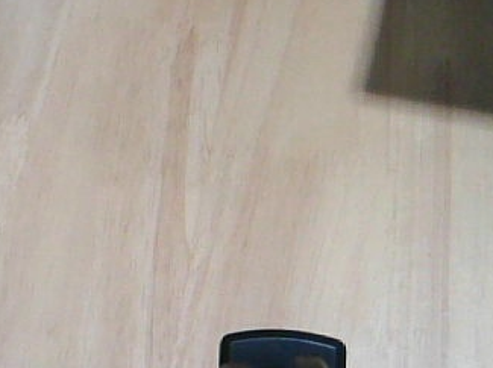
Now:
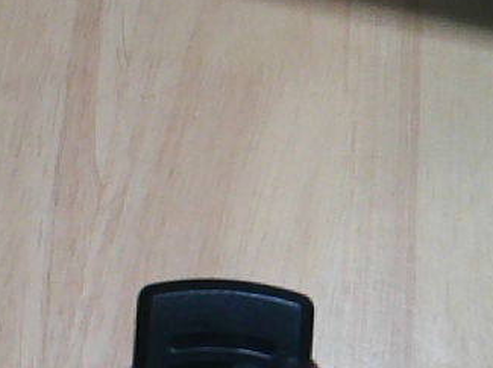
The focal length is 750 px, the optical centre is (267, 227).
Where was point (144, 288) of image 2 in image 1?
[224, 337]
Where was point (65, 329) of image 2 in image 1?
out of view
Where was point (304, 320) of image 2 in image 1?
[339, 360]
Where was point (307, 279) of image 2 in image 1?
[357, 328]
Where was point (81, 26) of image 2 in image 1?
[172, 127]
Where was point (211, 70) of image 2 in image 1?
[276, 158]
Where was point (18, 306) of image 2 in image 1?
[128, 353]
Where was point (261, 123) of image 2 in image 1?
[318, 200]
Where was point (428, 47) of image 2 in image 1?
[457, 131]
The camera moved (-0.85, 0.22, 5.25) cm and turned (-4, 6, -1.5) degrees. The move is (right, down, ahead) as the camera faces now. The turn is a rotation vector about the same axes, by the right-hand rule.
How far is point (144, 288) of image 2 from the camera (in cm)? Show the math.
Match in image 1: (224, 337)
Lens distortion: small
With the camera's turn undone = (224, 337) rotated by (4, -6, 1.5) degrees = (143, 283)
Shift in y = 283 − 288 = -5 px, too small to triangulate
Depth ≈ 12.7 cm
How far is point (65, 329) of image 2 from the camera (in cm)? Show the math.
Match in image 1: out of view, so can't triangulate
Depth ≈ 21.3 cm
